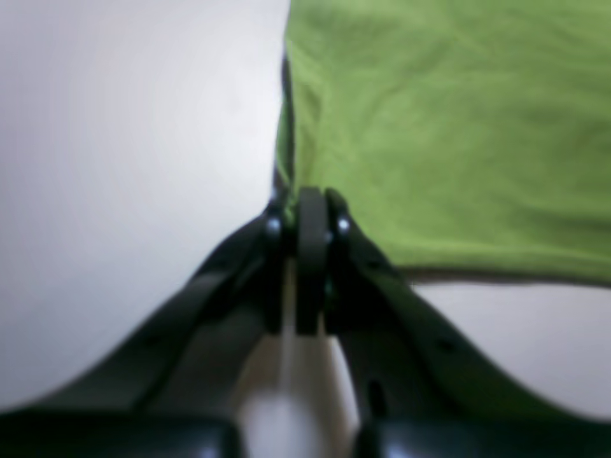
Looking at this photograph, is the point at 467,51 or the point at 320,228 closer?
the point at 320,228

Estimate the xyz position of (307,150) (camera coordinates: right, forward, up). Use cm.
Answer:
(0.1, 14.3, 3.2)

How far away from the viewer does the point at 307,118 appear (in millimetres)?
149

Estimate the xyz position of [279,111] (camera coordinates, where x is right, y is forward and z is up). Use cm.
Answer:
(-1.2, 15.4, 5.2)

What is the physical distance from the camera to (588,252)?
142mm

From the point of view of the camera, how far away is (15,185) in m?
0.14

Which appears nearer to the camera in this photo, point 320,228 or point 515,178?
point 320,228

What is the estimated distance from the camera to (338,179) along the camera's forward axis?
143 mm

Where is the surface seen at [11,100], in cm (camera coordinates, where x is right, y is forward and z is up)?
(-13.2, 15.1, 5.8)

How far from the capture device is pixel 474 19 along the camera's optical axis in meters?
0.17

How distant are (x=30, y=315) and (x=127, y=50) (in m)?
0.12

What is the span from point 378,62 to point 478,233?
0.300 feet

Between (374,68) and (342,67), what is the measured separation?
0.050 feet

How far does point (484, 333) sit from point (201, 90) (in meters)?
0.15

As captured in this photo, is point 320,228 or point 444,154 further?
point 444,154

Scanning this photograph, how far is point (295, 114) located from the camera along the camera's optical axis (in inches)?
5.86

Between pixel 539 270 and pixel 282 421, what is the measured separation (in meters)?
0.12

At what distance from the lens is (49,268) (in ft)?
0.44

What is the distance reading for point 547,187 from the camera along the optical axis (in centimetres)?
15.1

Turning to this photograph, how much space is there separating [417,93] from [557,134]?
65mm

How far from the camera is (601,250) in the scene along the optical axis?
142mm
